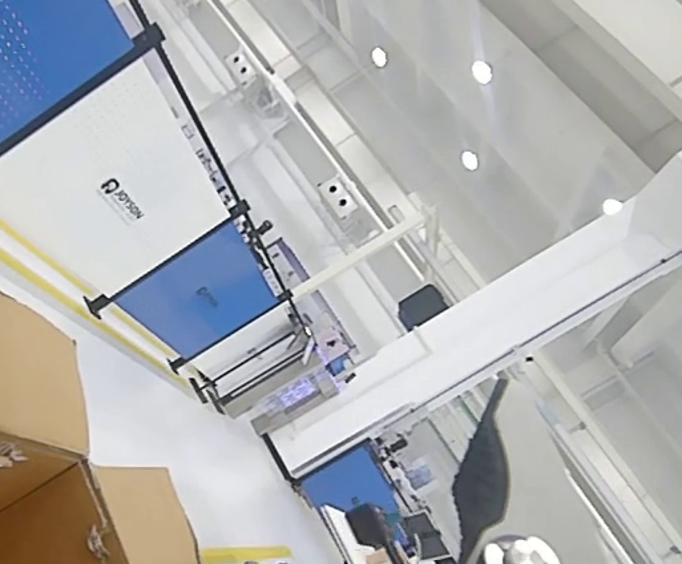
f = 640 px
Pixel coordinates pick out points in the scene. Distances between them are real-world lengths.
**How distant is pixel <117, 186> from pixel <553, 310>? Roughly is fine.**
Around 12 ft, point to point.

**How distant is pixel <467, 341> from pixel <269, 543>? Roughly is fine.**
Around 8 ft, point to point.

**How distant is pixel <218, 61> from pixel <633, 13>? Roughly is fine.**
Around 12 ft, point to point.

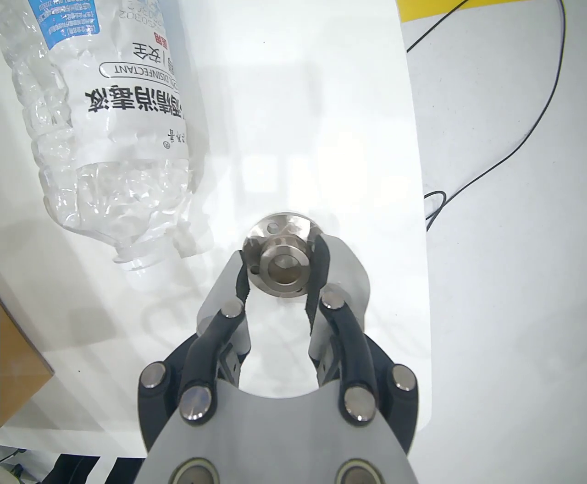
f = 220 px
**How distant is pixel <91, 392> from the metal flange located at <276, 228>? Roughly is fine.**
Around 1 ft, point to point.

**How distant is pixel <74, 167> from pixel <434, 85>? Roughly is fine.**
Around 3 ft, point to point.

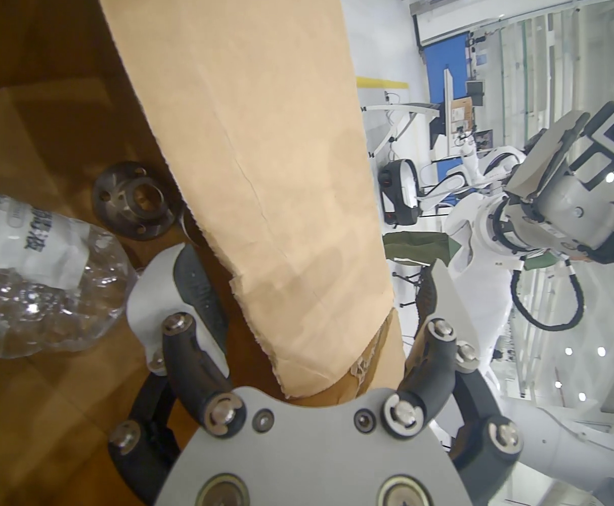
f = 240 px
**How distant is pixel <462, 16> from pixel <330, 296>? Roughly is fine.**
Around 19 ft, point to point.

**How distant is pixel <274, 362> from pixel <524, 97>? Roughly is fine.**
Around 22 ft, point to point.

